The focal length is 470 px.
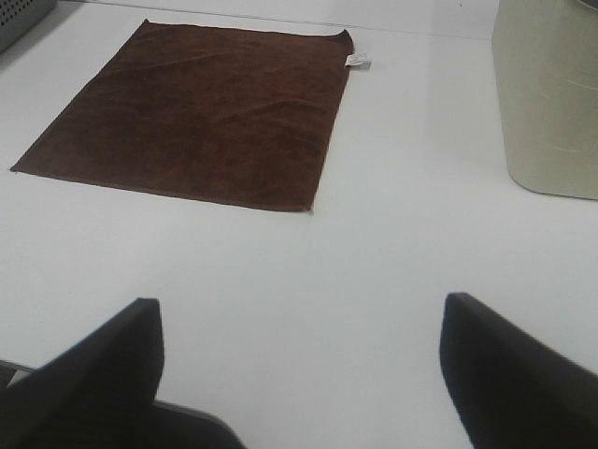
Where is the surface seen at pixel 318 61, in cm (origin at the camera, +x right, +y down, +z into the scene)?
(2.6, -20.1, 63.9)

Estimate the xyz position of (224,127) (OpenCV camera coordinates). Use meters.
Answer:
(-0.088, -0.096, 0.554)

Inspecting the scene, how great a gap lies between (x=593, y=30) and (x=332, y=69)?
336 millimetres

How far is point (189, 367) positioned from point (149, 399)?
0.28m

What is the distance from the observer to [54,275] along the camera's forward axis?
42.8 centimetres

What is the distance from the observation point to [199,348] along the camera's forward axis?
14.95 inches

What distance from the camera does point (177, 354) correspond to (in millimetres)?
377

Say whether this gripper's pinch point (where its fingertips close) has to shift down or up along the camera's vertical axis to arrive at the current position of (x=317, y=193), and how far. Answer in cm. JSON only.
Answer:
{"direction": "up", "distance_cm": 4.7}

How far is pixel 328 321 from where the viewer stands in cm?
39.2

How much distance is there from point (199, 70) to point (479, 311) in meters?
0.59

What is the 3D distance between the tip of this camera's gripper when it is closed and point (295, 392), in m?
0.26

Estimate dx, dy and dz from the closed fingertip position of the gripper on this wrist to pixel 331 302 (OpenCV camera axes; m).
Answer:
(0.027, 0.050, 0.282)

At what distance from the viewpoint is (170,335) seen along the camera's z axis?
0.39m

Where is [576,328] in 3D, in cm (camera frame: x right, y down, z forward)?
(22.4, 9.7, 38.2)

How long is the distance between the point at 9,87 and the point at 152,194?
296mm

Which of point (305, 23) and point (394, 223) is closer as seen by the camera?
point (394, 223)

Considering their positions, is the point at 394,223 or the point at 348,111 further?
the point at 348,111

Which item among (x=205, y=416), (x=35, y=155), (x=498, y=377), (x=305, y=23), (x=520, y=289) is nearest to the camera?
(x=498, y=377)

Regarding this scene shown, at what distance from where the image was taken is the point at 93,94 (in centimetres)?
60.2

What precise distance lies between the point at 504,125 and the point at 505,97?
0.03 m

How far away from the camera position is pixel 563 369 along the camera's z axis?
0.271ft

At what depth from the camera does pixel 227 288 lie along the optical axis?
0.41 m

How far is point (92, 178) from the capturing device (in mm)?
506

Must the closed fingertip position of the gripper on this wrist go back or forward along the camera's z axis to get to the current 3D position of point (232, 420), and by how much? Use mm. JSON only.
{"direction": "forward", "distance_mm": 223}

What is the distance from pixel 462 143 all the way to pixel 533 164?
0.296 ft

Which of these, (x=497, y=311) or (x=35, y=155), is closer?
(x=497, y=311)

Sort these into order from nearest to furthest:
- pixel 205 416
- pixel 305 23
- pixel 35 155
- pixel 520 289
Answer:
pixel 205 416, pixel 520 289, pixel 35 155, pixel 305 23
